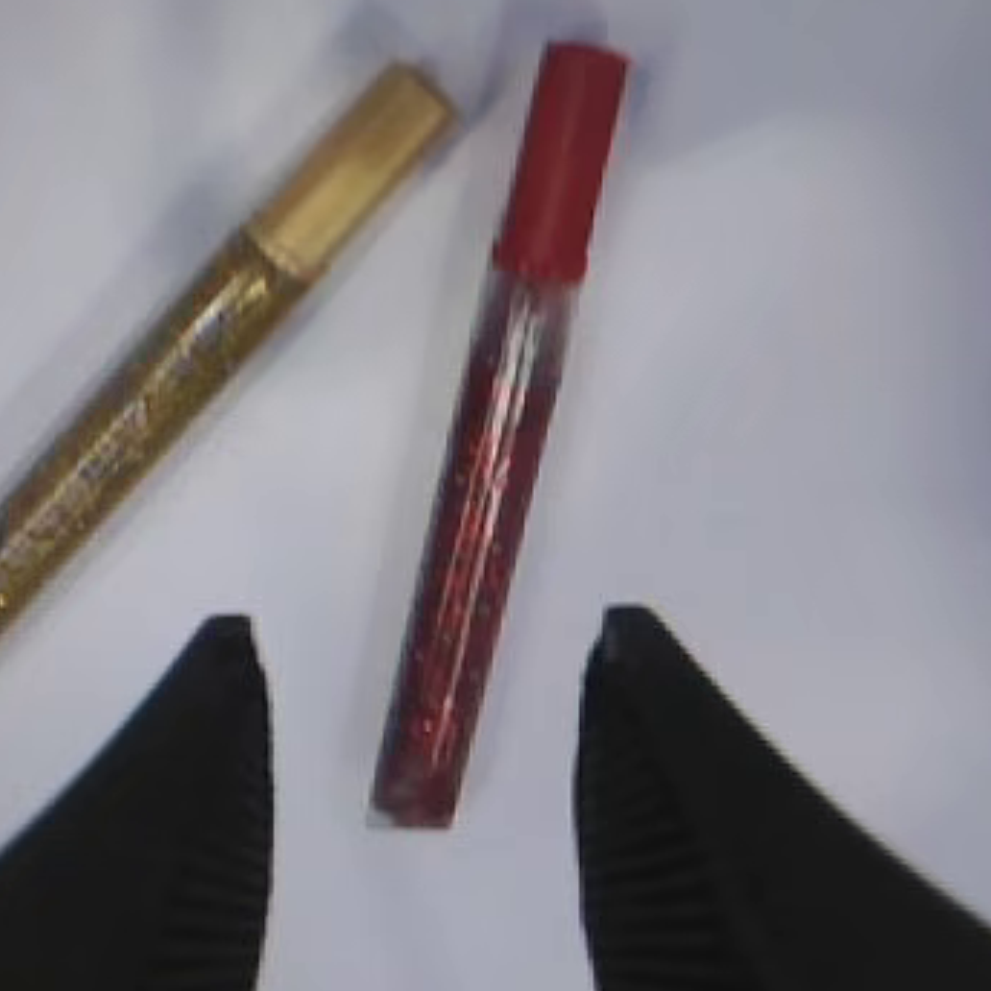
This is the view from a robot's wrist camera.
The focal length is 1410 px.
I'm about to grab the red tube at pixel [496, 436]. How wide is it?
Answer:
About 1.3 centimeters.
